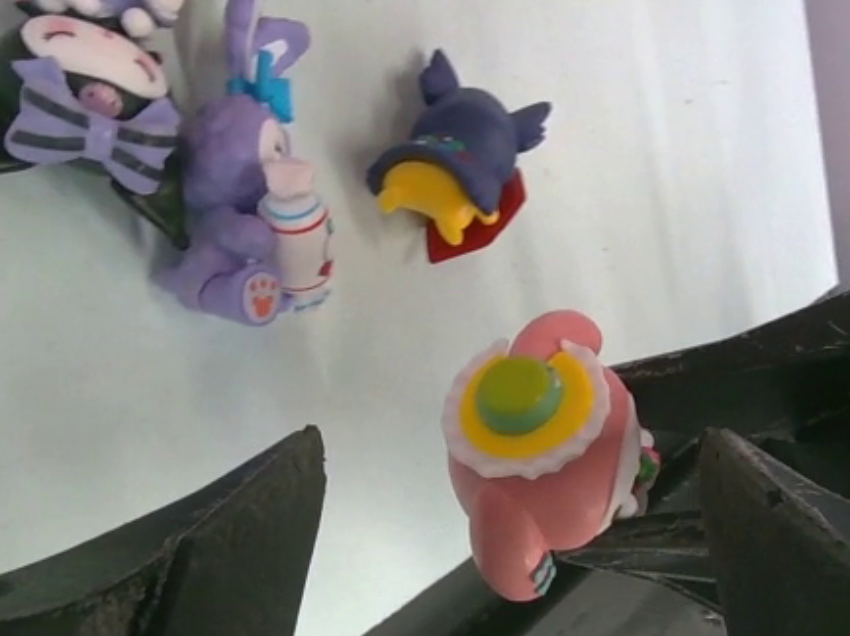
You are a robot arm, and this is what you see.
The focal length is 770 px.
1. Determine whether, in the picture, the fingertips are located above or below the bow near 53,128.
below
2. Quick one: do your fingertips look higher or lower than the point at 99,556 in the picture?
higher
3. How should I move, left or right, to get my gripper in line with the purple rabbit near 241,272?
left
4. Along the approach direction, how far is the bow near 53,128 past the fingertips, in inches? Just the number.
1.9
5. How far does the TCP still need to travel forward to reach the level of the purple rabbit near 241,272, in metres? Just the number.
0.054
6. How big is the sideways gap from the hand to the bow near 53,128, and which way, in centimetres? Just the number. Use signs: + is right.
-8.9
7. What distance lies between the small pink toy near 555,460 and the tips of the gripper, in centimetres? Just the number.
1.3
